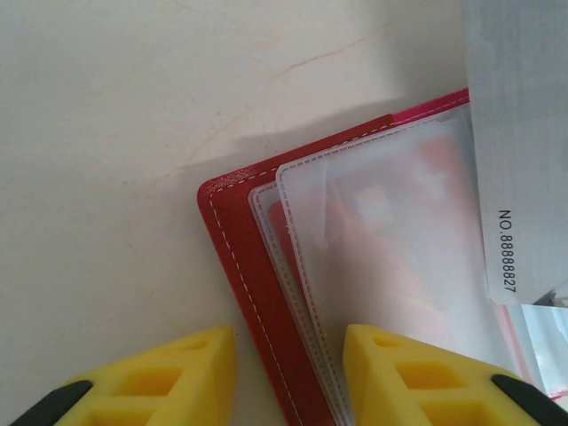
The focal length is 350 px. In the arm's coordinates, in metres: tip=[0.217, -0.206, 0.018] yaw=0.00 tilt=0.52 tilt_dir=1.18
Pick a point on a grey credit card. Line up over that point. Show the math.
Grey credit card: pixel (524, 133)
Going straight down, the gripper lands at: (289, 341)
Offset right in the picture ≈ 0.051 m
Offset up in the picture ≈ 0.052 m
Picture right, in the arm's axes = (cos(yaw), sin(yaw)) = (cos(0.00), sin(0.00)) = (1.000, 0.000)
Picture up, in the arm's axes = (-sin(yaw), cos(yaw)) = (0.000, 1.000)
Move = offset right × picture right + offset up × picture up = 0.051 × (1.000, 0.000) + 0.052 × (0.000, 1.000) = (0.051, 0.052) m
New position = tip + move = (0.217, -0.206) + (0.051, 0.052) = (0.268, -0.154) m
Length of the move = √(0.051² + 0.052²) = 0.073 m
Lined up already (within 0.02 m)? 0.073 ≥ 0.02, so no
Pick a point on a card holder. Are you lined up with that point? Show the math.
Card holder: pixel (252, 265)
Going straight down, the gripper lands at: (289, 341)
Offset right in the picture ≈ -0.010 m
Offset up in the picture ≈ 0.021 m
Picture right, in the arm's axes = (cos(yaw), sin(yaw)) = (cos(0.00), sin(0.00)) = (1.000, 0.000)
Picture up, in the arm's axes = (-sin(yaw), cos(yaw)) = (0.000, 1.000)
Move = offset right × picture right + offset up × picture up = -0.010 × (1.000, 0.000) + 0.021 × (0.000, 1.000) = (-0.010, 0.021) m
New position = tip + move = (0.217, -0.206) + (-0.010, 0.021) = (0.207, -0.185) m
Length of the move = √((-0.010)² + 0.021²) = 0.023 m
Lined up (within 0.02 m)? 0.023 ≥ 0.02, so no
